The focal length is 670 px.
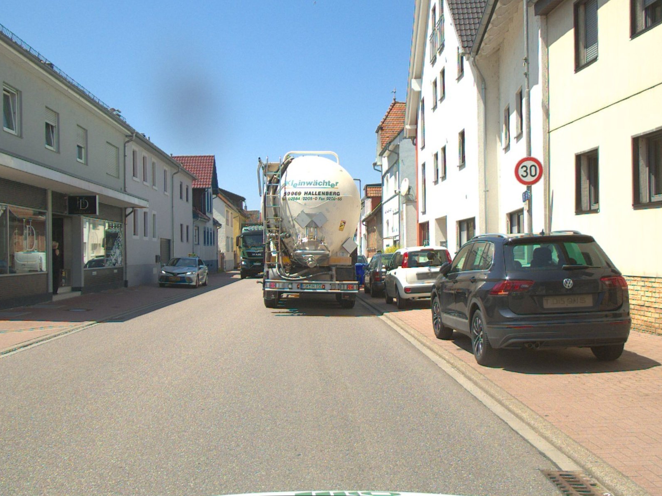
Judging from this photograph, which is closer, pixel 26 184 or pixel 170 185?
pixel 26 184

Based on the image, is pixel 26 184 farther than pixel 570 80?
Yes

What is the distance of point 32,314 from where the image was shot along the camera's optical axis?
16.8m

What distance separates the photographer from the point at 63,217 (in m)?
23.7

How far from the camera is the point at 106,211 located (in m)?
27.1

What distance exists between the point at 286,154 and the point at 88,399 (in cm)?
1035

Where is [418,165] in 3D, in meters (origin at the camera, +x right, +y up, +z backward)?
(4.25, 3.79, -32.36)

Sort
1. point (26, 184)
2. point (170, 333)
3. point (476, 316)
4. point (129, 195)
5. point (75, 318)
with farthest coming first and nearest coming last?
point (129, 195) > point (26, 184) > point (75, 318) > point (170, 333) > point (476, 316)

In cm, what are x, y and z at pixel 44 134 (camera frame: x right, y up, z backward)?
(-885, 334, -2035)

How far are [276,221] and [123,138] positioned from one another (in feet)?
53.1

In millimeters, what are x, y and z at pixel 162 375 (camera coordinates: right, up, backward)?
(-2066, -1498, -8163)

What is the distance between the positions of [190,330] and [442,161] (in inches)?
633

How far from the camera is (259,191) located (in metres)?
15.7

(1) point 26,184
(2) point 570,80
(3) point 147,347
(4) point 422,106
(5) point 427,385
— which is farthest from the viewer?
(4) point 422,106

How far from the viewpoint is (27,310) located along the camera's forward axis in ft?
58.5

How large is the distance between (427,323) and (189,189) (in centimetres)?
3656

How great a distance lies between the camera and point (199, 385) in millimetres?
7368

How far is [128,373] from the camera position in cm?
833

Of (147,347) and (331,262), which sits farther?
(331,262)

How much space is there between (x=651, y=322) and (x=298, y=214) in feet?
25.7

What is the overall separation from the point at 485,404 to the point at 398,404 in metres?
0.92

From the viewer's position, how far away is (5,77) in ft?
57.9

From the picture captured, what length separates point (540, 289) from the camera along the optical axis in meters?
7.95
